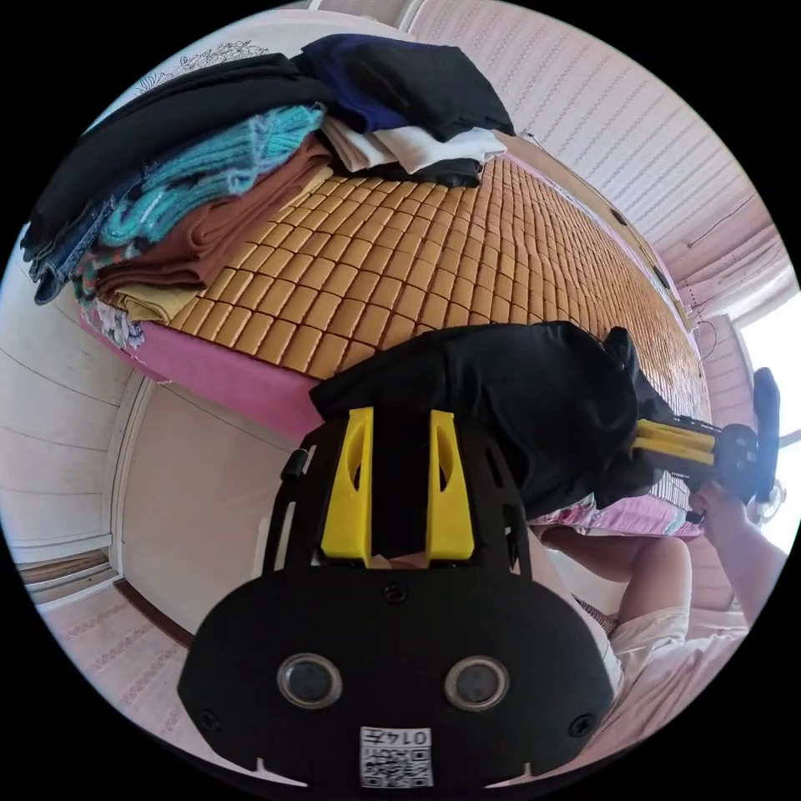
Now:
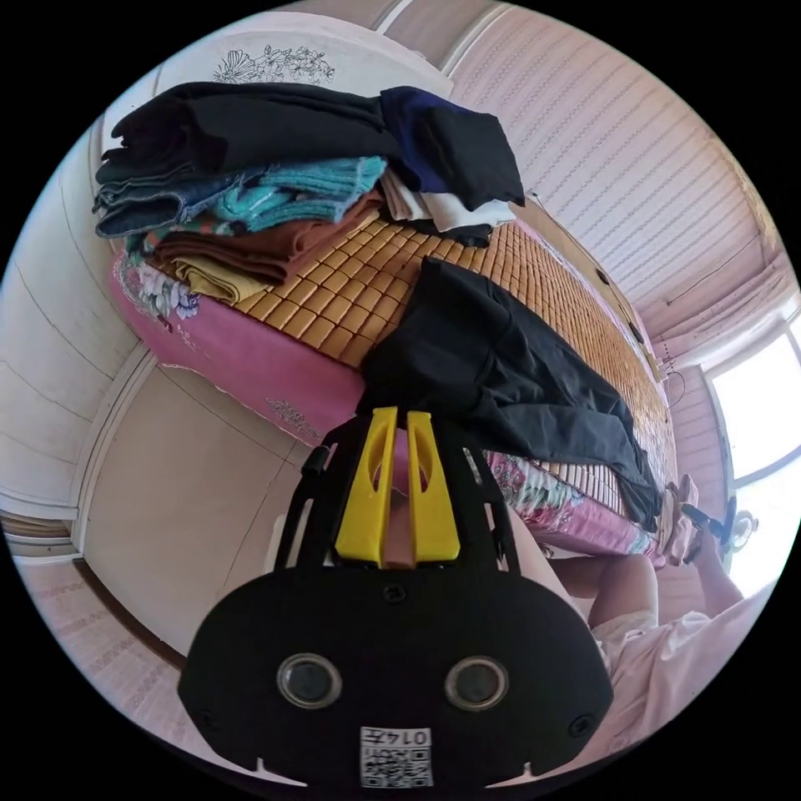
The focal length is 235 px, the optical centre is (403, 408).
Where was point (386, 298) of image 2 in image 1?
[341, 267]
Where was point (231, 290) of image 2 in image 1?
[158, 311]
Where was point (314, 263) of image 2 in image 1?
[250, 246]
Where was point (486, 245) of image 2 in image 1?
[476, 184]
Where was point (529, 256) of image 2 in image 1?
[533, 194]
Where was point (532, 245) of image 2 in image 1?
[535, 183]
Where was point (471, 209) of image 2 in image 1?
[443, 140]
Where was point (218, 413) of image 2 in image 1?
[222, 417]
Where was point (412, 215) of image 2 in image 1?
[370, 161]
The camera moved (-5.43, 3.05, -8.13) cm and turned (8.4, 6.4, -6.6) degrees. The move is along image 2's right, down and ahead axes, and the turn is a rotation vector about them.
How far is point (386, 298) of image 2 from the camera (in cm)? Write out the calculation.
Match in image 1: (341, 267)
Lens distortion: too large to triangulate
Depth ≈ 32.4 cm
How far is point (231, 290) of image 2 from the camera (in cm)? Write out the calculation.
Match in image 1: (158, 311)
Lens distortion: too large to triangulate
Depth ≈ 22.1 cm
